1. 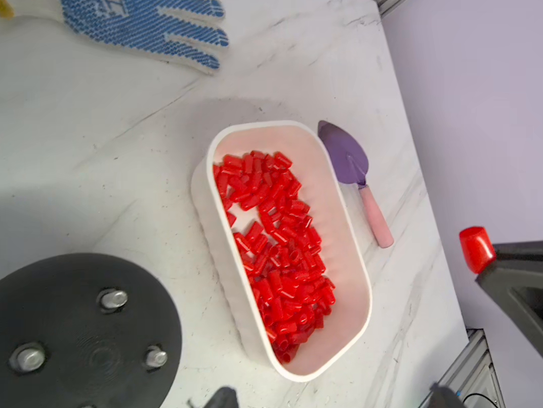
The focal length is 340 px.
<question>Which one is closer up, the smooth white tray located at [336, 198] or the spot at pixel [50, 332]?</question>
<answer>The spot at pixel [50, 332].</answer>
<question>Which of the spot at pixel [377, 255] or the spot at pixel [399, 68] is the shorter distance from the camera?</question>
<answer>The spot at pixel [377, 255].</answer>
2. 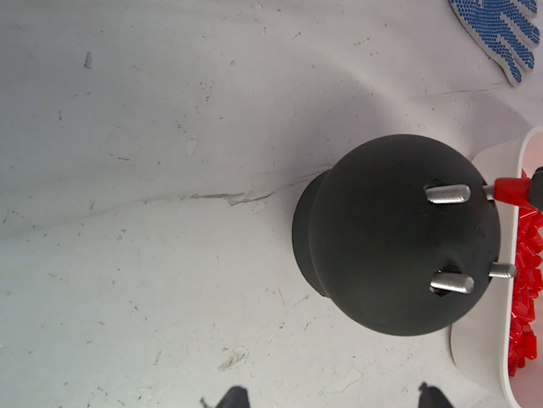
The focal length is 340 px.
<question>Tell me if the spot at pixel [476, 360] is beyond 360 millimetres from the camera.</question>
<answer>No.</answer>
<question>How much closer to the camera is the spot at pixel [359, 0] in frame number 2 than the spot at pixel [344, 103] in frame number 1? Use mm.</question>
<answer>286 millimetres.</answer>
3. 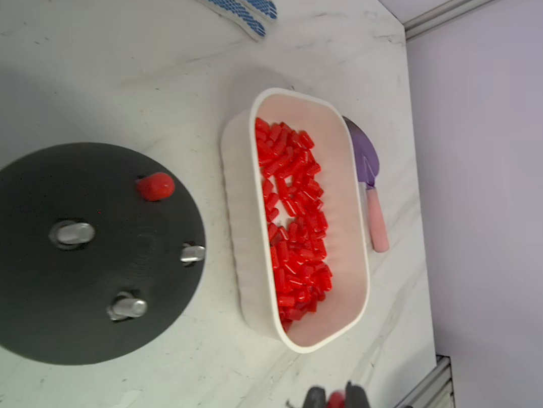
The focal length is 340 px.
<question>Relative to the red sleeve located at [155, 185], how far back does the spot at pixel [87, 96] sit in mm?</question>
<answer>112 millimetres.</answer>
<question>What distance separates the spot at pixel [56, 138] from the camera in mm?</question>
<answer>281 millimetres.</answer>
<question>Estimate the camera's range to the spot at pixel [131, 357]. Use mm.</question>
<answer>292 millimetres.</answer>
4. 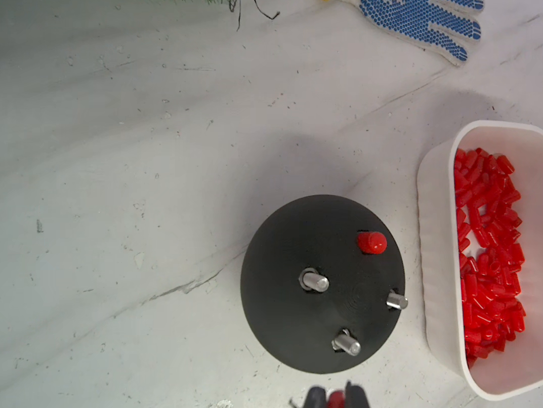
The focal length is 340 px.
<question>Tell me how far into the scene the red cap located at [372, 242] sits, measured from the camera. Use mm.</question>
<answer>188 millimetres.</answer>
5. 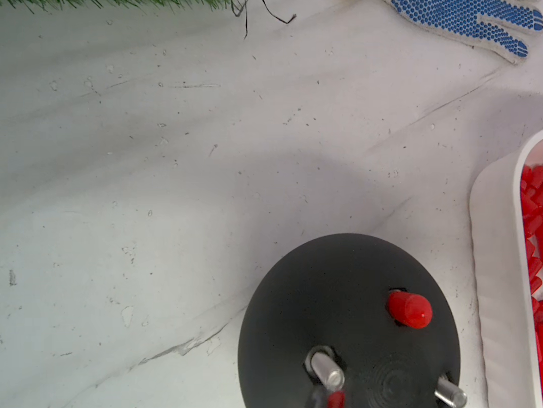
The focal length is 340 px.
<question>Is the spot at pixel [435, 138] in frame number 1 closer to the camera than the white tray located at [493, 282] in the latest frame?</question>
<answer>No.</answer>
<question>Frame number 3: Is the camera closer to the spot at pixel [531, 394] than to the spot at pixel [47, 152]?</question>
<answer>No.</answer>
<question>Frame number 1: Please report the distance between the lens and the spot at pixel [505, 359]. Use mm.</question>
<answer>665 millimetres.</answer>
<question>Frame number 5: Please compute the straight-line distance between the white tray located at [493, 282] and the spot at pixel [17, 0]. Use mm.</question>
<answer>366 millimetres.</answer>
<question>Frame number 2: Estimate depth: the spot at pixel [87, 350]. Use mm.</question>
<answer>202 millimetres.</answer>
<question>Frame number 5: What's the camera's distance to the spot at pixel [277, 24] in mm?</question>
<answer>270 millimetres.</answer>
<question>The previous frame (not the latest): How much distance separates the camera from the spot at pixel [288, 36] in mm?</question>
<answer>323 millimetres.</answer>
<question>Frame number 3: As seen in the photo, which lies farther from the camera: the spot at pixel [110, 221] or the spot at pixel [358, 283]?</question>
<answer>The spot at pixel [358, 283].</answer>
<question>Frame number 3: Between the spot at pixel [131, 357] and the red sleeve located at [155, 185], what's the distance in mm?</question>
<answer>168 millimetres.</answer>
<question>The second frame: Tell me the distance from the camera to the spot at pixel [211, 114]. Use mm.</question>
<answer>233 millimetres.</answer>
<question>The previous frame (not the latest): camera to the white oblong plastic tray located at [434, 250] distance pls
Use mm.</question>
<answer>305 millimetres.</answer>
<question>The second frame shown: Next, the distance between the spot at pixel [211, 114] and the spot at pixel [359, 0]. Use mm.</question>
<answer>163 millimetres.</answer>
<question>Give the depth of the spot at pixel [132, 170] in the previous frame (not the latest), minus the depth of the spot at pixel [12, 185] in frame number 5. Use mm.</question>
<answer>46 millimetres.</answer>
